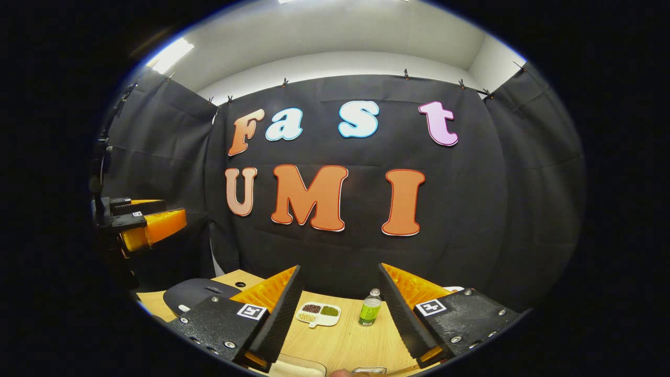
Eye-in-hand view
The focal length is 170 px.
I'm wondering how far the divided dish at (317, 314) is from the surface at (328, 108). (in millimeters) About 1047 mm
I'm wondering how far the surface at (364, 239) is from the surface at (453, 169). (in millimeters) About 523 mm
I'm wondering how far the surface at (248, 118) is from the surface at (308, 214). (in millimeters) About 783 mm
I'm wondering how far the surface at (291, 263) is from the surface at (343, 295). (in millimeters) About 312 mm
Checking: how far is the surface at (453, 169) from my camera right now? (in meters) About 0.60 m
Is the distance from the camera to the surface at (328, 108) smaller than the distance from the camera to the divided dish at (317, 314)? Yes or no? No
